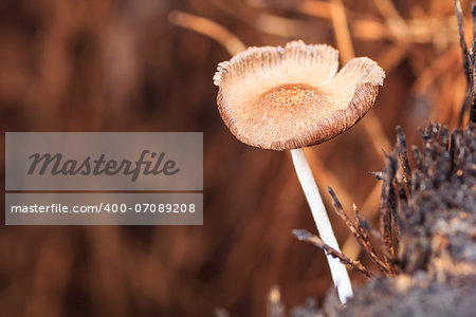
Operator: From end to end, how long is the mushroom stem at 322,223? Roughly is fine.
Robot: Roughly 3 cm at its longest.
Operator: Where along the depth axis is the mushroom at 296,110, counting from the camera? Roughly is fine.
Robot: 17 cm or so.
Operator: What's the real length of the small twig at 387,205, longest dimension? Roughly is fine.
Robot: I'd say 2 cm.
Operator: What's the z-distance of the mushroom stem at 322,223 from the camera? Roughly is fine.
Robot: The mushroom stem at 322,223 sits about 16 cm away.
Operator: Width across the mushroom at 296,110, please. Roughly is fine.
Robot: Approximately 3 cm.
